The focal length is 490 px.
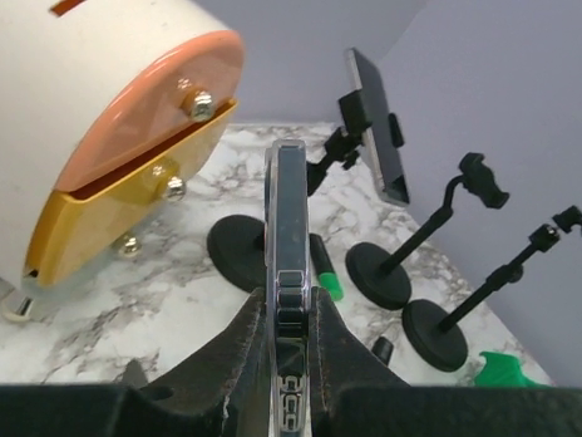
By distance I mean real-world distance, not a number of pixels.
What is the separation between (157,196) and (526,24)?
67.5cm

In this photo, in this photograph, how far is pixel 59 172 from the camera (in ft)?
0.876

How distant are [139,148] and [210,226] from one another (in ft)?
0.903

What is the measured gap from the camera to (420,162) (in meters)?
0.917

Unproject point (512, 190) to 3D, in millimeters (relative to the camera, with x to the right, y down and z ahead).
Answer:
(377, -48, 819)

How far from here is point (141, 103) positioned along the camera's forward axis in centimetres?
28.2

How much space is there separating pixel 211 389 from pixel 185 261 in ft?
1.535

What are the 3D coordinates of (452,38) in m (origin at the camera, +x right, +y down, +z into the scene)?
(0.280, -0.312, 0.847)

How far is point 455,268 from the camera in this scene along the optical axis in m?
0.868

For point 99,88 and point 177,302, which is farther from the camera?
point 177,302

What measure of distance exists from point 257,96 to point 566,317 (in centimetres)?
62.3

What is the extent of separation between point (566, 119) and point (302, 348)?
80.7cm

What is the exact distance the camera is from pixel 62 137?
0.867ft

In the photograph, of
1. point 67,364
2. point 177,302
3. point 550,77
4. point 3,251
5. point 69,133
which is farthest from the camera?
point 550,77

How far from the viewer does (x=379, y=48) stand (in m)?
0.890

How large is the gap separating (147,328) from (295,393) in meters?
0.407

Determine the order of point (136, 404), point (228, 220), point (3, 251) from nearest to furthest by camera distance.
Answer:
point (136, 404)
point (3, 251)
point (228, 220)

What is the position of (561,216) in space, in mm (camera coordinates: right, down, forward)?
(313, -2, 551)

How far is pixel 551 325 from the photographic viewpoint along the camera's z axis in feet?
2.649

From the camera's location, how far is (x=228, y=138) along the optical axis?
74.7cm

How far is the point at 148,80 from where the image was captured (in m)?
0.277

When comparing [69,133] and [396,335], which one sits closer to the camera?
[69,133]
